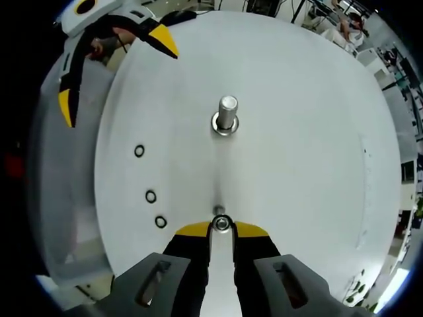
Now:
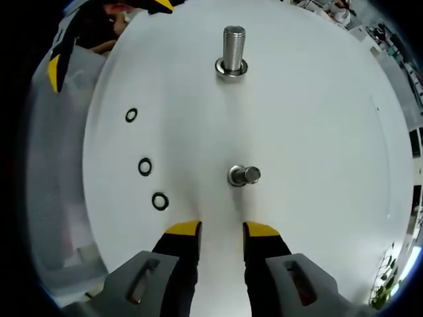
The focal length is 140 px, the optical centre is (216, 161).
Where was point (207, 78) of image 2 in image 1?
[203, 132]
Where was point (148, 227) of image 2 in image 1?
[150, 238]
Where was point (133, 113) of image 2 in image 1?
[140, 149]
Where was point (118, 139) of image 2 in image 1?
[128, 169]
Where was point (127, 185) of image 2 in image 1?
[135, 207]
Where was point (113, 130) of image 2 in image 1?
[123, 160]
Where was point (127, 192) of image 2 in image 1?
[136, 212]
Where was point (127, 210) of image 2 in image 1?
[134, 224]
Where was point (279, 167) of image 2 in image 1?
[249, 209]
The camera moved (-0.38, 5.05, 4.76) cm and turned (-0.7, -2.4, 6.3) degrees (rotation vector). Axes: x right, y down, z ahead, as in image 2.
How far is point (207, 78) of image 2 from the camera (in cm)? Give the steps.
Match in image 1: (203, 132)
Lens distortion: too large to triangulate
Depth ≈ 14.2 cm
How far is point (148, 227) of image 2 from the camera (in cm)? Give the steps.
Match in image 1: (150, 238)
Lens distortion: too large to triangulate
Depth ≈ 12.5 cm
